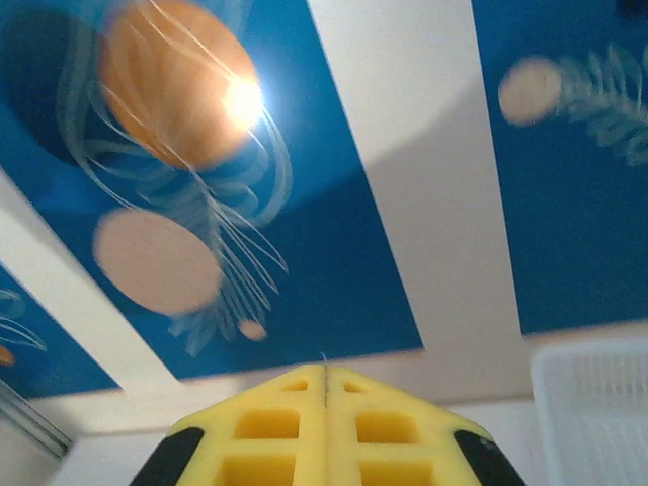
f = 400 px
point x=572, y=307 or point x=369, y=83 farther away - Point x=572, y=307.
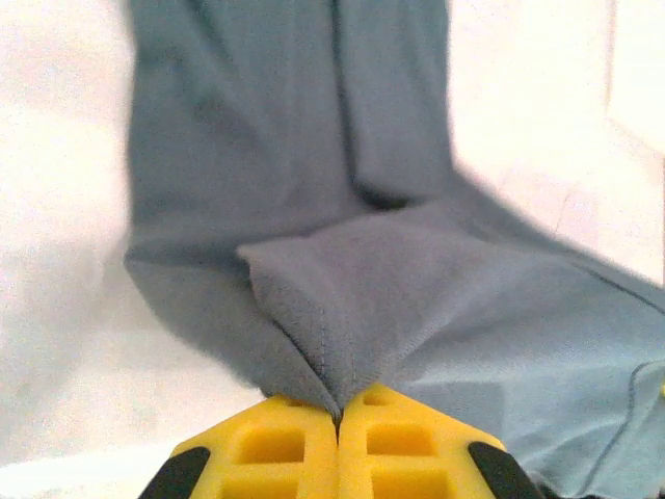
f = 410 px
point x=503, y=83 or point x=584, y=149 farther away - Point x=584, y=149.
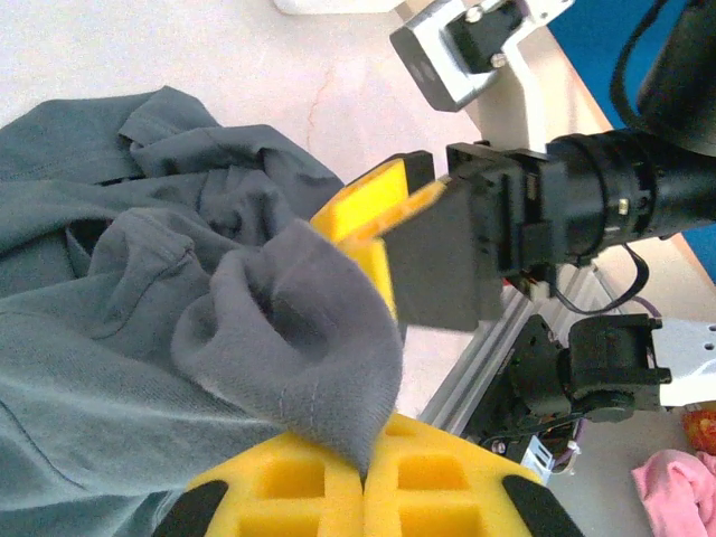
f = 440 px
point x=12, y=399 or point x=389, y=25 farther away - Point x=389, y=25.
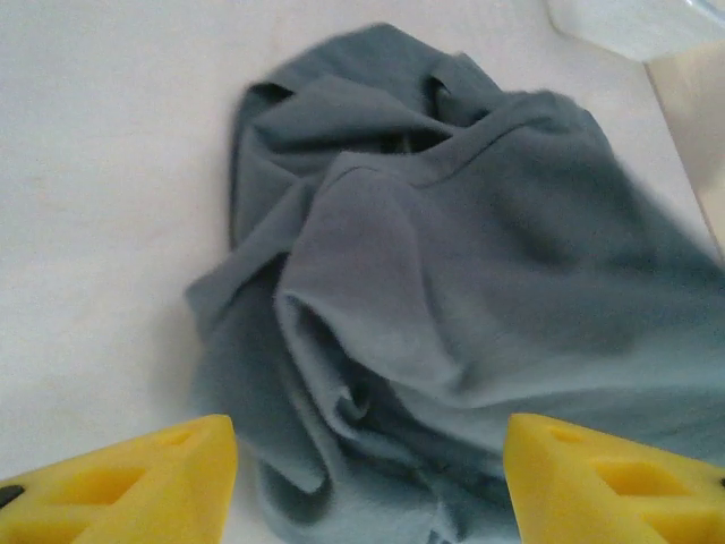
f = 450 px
point x=109, y=328 or point x=560, y=523 farther away - Point x=109, y=328.
